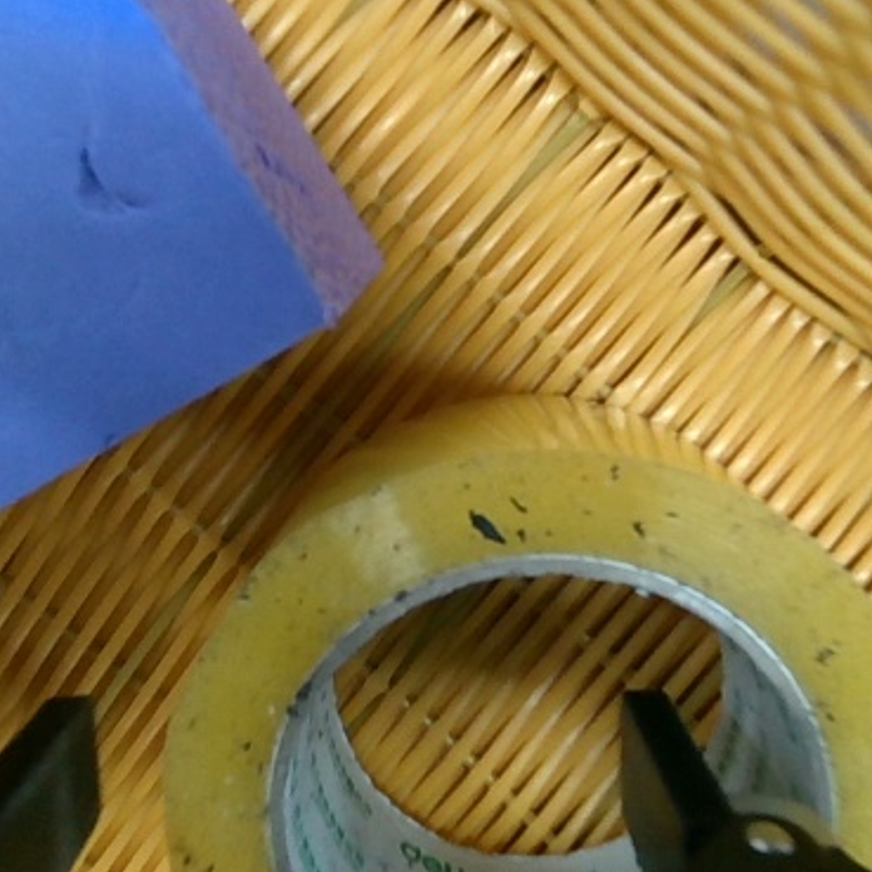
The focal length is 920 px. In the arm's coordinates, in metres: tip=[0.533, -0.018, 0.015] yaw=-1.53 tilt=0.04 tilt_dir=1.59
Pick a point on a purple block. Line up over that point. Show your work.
Purple block: pixel (24, 202)
Where the gripper would land: (368, 675)
Error right in the image: about -0.032 m
Error up in the image: about 0.087 m
Image right, in the arm's axes = (cos(yaw), sin(yaw)) = (cos(-1.53), sin(-1.53)) = (0.041, -0.999)
Image up, in the arm's axes = (-sin(yaw), cos(yaw)) = (0.999, 0.041)
Move = error right * image right + error up * image up = -0.032 * (0.041, -0.999) + 0.087 * (0.999, 0.041) = (0.086, 0.036) m
New position = tip + move = (0.533, -0.018) + (0.086, 0.036) = (0.619, 0.018) m
Length of the move = sqrt(0.086^2 + 0.036^2) = 0.093 m
Lined up to begin with (within 0.02 m)? 0.093 >= 0.02, so no
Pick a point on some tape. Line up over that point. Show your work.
Tape: pixel (513, 485)
Where the gripper would land: (368, 675)
Error right in the image: about 0.025 m
Error up in the image: about 0.050 m
Image right, in the arm's axes = (cos(yaw), sin(yaw)) = (cos(-1.53), sin(-1.53)) = (0.041, -0.999)
Image up, in the arm's axes = (-sin(yaw), cos(yaw)) = (0.999, 0.041)
Move = error right * image right + error up * image up = 0.025 * (0.041, -0.999) + 0.050 * (0.999, 0.041) = (0.051, -0.023) m
New position = tip + move = (0.533, -0.018) + (0.051, -0.023) = (0.584, -0.041) m
Length of the move = sqrt(0.051^2 + (-0.023)^2) = 0.056 m
Lined up to begin with (within 0.02 m)? 0.056 >= 0.02, so no
